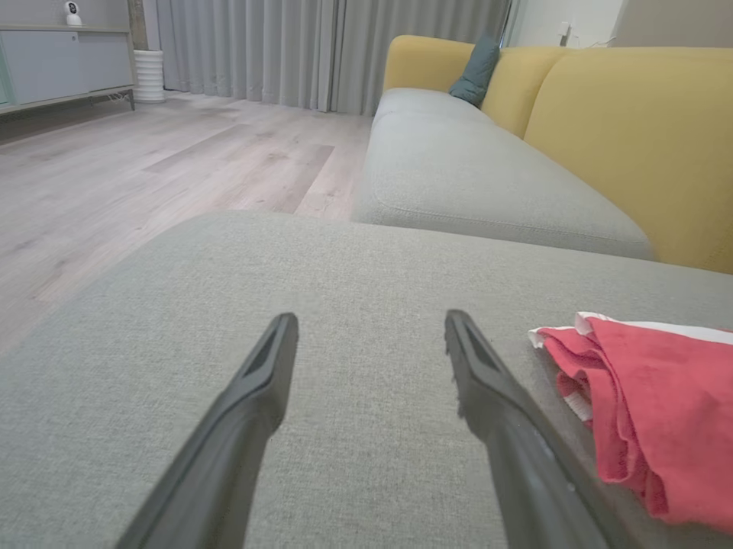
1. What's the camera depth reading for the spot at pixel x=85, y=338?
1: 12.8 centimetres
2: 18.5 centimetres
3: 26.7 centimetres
3
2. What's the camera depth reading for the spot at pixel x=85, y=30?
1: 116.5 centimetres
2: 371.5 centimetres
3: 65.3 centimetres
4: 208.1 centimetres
4
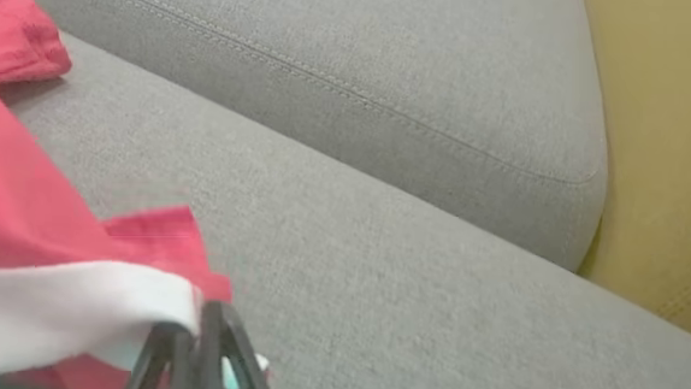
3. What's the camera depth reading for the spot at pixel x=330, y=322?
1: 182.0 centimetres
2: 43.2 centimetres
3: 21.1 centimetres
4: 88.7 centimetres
3
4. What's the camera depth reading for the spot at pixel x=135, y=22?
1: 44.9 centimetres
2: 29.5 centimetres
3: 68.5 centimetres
1
